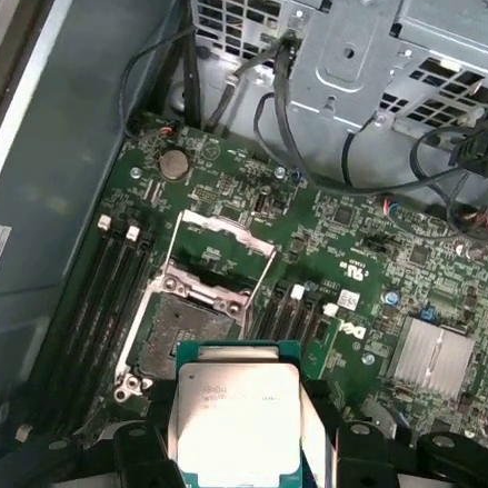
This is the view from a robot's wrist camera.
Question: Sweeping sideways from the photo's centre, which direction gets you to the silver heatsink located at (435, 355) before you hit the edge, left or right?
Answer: right

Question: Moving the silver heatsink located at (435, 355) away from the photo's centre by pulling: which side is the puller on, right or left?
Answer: right

